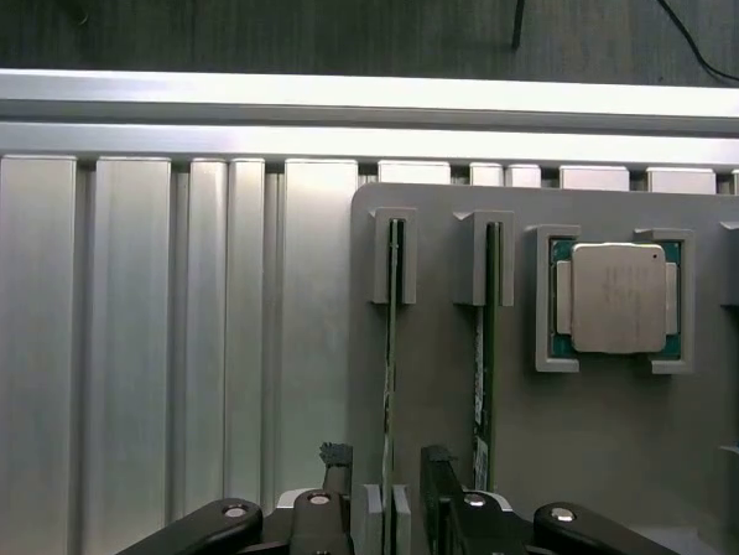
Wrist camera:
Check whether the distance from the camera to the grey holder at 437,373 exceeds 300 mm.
No.

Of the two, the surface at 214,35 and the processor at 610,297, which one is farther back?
surface at 214,35

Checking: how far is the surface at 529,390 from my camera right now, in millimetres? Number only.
200

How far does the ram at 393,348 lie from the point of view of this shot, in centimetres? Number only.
18.1

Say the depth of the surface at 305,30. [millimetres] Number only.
1056

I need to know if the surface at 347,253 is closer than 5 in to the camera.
No.

